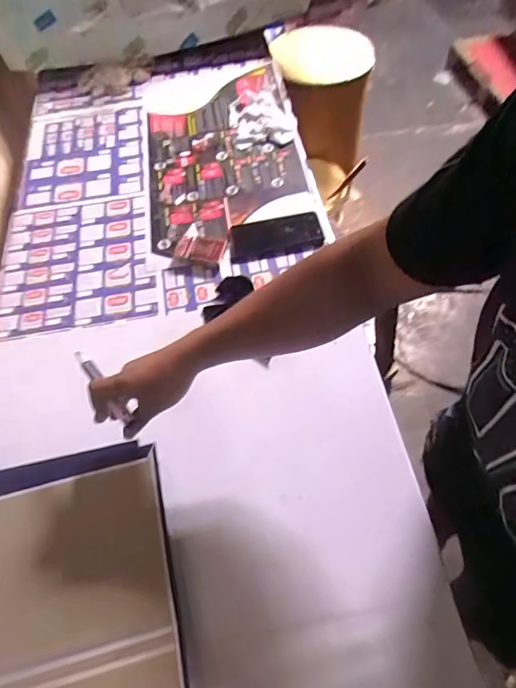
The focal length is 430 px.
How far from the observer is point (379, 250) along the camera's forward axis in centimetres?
39.4

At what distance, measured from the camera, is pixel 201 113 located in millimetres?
992

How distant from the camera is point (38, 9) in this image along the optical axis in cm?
101.1

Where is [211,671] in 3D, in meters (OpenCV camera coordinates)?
(-0.049, 0.343, 0.446)

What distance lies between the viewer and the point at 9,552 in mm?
523

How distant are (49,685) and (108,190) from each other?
799mm

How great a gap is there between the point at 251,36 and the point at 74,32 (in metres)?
0.441

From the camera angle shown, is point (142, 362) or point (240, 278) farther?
point (240, 278)

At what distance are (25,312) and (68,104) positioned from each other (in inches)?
24.49

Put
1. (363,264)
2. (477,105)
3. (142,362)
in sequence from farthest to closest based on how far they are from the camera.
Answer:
(477,105) > (142,362) > (363,264)

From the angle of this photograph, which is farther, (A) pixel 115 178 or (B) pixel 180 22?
(B) pixel 180 22

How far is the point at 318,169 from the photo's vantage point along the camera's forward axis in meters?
1.608

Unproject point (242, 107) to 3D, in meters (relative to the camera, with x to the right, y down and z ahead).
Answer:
(-0.034, -0.526, 0.949)

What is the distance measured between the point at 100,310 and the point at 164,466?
299 mm

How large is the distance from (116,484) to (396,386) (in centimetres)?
113.1

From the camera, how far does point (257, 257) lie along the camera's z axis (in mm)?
759

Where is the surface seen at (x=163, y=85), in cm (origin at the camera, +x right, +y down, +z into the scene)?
(-24.0, -65.5, 108.0)

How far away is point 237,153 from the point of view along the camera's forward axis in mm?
900

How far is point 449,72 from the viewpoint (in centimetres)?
224.7

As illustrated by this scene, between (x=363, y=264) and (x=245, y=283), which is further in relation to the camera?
(x=245, y=283)

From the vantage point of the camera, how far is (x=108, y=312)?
711 mm

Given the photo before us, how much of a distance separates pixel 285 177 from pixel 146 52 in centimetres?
56.8

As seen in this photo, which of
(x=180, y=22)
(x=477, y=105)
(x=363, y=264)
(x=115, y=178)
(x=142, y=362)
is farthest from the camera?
(x=477, y=105)
